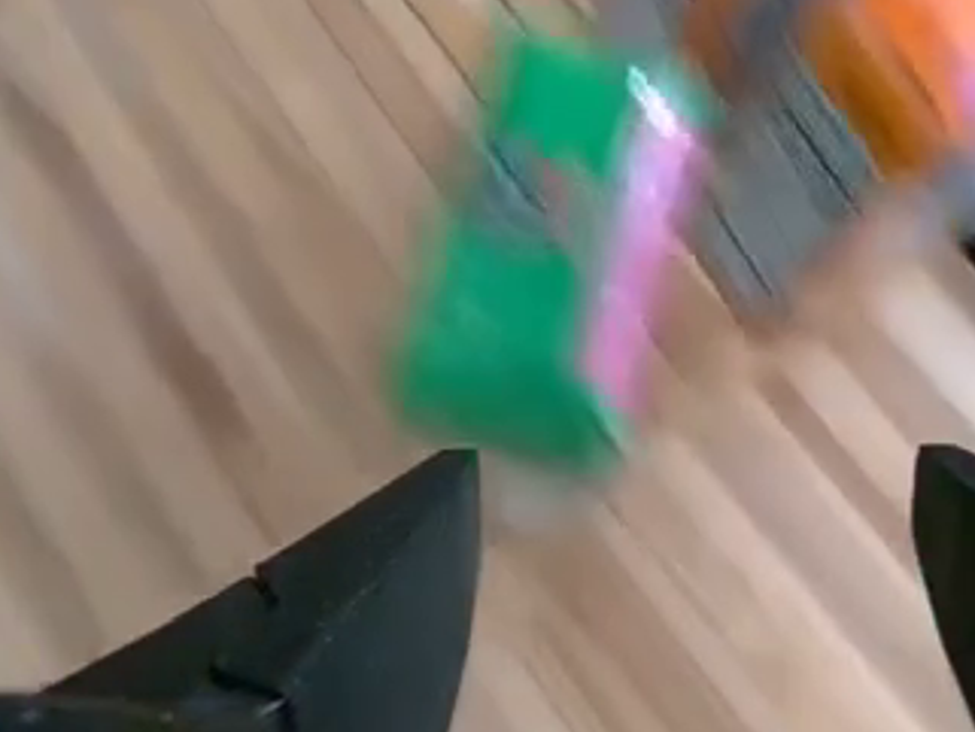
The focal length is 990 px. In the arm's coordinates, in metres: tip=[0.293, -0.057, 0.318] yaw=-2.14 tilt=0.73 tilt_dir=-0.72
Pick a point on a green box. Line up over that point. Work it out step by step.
Green box: pixel (539, 287)
Going straight down, the gripper lands at: (530, 636)
Gap right in the picture ≈ -0.017 m
Gap up in the picture ≈ 0.041 m
Picture right, in the arm's axes = (cos(yaw), sin(yaw)) = (cos(-2.14), sin(-2.14)) = (-0.539, -0.842)
Picture up, in the arm's axes = (-sin(yaw), cos(yaw)) = (0.842, -0.539)
Move = gap right × picture right + gap up × picture up = -0.017 × (-0.539, -0.842) + 0.041 × (0.842, -0.539) = (0.044, -0.008) m
Target = tip + move = (0.293, -0.057) + (0.044, -0.008) = (0.337, -0.065) m
Length of the move = √(0.044² + (-0.008)²) = 0.045 m
Lined up before moving (within 0.02 m)? 0.045 ≥ 0.02, so no
